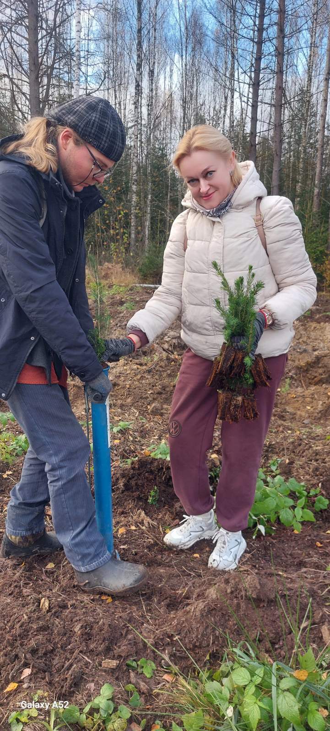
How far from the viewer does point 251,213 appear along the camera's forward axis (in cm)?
238

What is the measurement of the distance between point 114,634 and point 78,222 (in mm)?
1872

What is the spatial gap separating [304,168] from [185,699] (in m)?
20.2

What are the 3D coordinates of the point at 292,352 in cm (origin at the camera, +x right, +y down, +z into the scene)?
(178, -18, 693)

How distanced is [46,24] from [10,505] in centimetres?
1255

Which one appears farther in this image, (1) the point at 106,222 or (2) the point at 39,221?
(1) the point at 106,222

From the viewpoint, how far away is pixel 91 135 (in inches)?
84.6

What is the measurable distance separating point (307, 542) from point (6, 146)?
8.83ft

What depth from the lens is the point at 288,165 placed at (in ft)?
73.0

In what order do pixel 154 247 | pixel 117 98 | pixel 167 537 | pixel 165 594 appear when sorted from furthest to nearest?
1. pixel 117 98
2. pixel 154 247
3. pixel 167 537
4. pixel 165 594

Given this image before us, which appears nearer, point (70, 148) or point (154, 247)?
point (70, 148)

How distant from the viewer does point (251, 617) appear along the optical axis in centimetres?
222

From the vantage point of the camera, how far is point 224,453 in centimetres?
262

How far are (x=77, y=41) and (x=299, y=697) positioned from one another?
14080 millimetres

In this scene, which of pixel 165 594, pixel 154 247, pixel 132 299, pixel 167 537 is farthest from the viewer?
pixel 154 247

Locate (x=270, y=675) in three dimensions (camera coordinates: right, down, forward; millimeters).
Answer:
(387, 1137, 1813)

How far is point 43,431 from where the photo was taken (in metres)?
2.28

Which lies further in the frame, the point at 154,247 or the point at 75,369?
the point at 154,247

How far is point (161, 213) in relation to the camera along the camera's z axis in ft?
65.5

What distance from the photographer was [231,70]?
17625 millimetres

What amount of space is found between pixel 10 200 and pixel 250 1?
1316 centimetres

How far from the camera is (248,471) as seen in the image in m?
2.56

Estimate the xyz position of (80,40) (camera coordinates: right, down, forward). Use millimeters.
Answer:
(-2069, -7959, 12102)
